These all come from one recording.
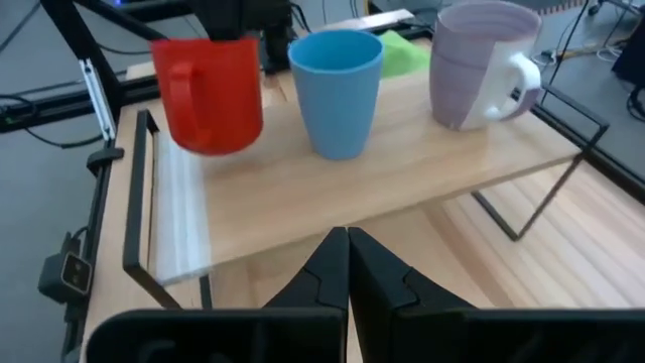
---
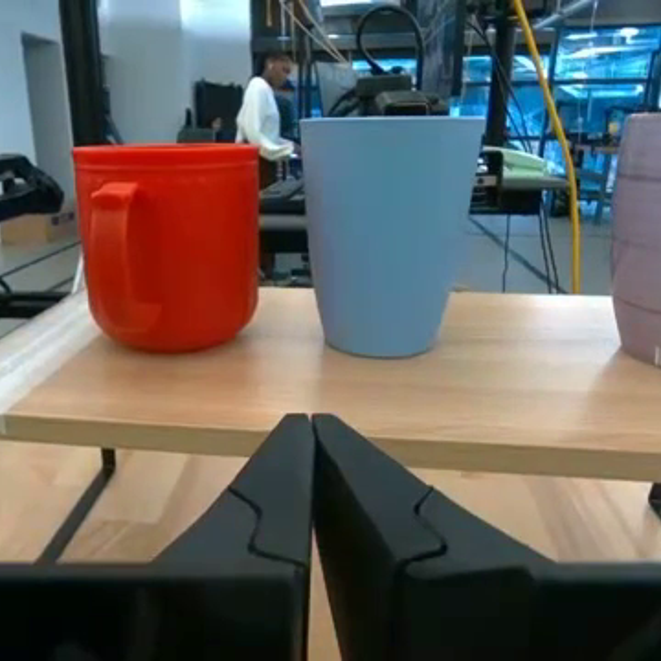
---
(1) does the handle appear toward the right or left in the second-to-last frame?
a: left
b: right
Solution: b
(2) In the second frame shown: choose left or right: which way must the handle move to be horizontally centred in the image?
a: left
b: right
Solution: b
